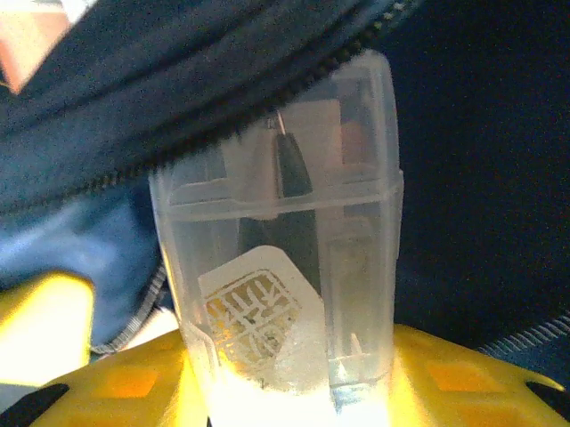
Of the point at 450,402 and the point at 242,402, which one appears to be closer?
the point at 450,402

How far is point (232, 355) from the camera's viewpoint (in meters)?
0.078

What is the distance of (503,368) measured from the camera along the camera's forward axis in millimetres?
67

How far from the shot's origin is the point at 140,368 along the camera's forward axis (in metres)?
0.070

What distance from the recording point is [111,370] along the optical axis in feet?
0.230

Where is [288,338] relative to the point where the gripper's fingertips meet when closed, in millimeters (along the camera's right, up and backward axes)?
(-1, 7, 15)

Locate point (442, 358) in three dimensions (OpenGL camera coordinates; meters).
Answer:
(0.032, -0.029, -0.071)

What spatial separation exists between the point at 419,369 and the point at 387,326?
13mm

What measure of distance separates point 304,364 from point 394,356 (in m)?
0.020

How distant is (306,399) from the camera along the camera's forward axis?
0.079m

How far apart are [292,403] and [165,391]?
3.0cm

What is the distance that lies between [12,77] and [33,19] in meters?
0.121

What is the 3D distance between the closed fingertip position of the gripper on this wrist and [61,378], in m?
0.052

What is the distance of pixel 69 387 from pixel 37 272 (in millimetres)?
77

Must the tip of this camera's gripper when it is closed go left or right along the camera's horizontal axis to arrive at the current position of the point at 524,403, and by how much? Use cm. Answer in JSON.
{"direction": "right", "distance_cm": 3.7}

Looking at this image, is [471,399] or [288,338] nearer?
[471,399]

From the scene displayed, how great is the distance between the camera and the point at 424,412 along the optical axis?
6.2 centimetres

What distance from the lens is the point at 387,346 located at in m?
0.079

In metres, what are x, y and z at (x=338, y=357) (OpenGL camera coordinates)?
(0.012, -0.031, -0.079)

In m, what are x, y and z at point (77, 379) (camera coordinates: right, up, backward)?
(-0.039, -0.031, -0.066)

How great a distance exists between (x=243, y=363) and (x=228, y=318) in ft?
0.036

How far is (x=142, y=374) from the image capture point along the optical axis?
0.069 meters

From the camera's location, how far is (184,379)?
0.072 meters
